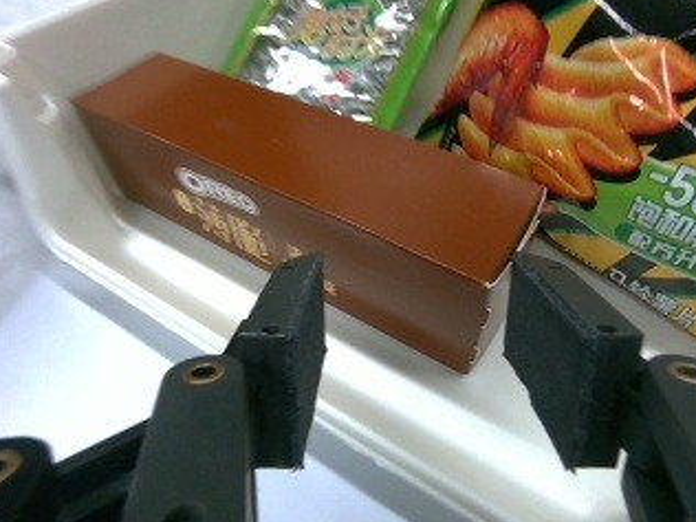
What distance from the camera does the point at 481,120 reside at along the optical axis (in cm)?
17.6

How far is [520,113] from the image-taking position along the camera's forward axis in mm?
164

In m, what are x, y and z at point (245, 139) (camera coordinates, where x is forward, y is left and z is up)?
(0.173, 0.036, 0.043)

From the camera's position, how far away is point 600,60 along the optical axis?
14.4cm

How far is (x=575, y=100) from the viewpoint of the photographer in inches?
5.94

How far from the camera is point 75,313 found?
19.7 cm

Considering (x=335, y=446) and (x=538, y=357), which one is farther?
(x=335, y=446)

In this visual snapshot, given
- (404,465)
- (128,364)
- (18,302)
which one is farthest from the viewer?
(18,302)

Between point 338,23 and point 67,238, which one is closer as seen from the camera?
point 67,238

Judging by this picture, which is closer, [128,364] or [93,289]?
[128,364]

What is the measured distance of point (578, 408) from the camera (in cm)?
7.4

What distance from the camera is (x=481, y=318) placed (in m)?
0.138

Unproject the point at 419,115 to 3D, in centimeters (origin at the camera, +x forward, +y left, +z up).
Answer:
(21.6, -3.3, 6.6)

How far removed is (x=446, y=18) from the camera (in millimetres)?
212

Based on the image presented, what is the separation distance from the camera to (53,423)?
0.167 metres

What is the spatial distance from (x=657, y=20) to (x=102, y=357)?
0.217 meters

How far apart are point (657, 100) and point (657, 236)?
0.042m

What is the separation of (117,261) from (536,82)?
0.585ft

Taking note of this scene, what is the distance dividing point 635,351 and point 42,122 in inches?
7.77

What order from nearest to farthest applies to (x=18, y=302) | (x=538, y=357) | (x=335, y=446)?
(x=538, y=357), (x=335, y=446), (x=18, y=302)

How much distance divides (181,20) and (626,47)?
0.645 ft

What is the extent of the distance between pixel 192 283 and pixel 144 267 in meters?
0.024

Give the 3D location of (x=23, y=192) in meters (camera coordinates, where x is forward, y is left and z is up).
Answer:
(0.183, 0.119, 0.025)
